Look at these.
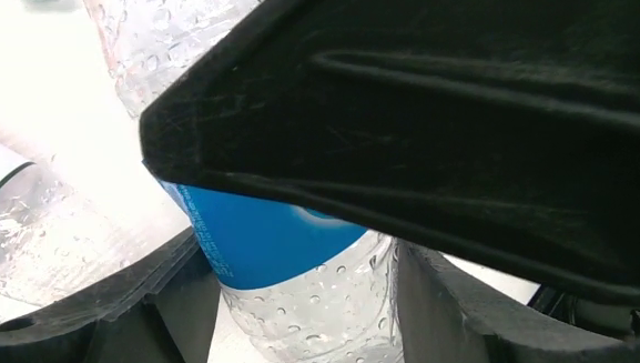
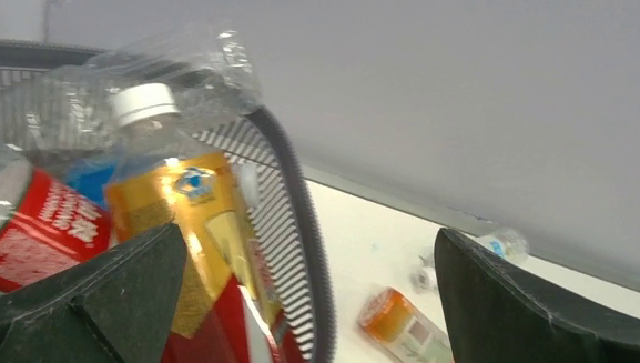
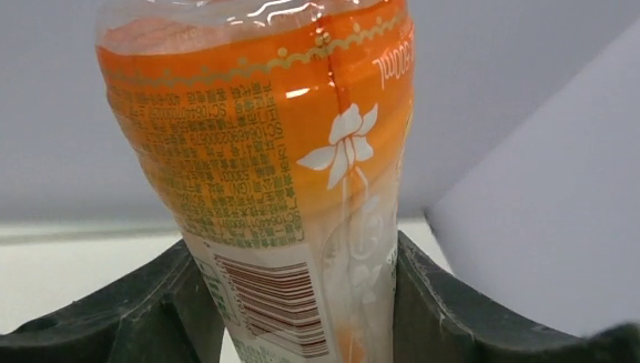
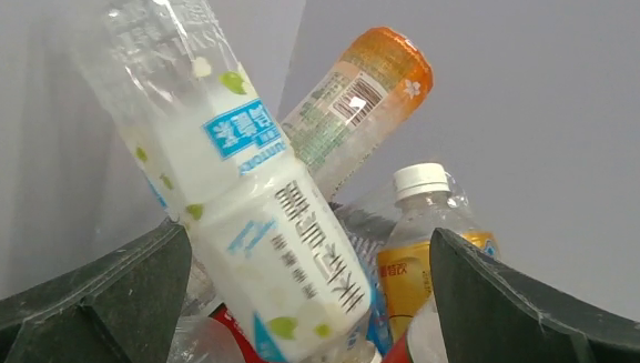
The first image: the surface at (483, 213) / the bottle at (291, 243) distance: 0.06 m.
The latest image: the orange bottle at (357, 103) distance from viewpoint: 0.31 m.
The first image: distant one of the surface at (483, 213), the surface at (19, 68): The surface at (19, 68).
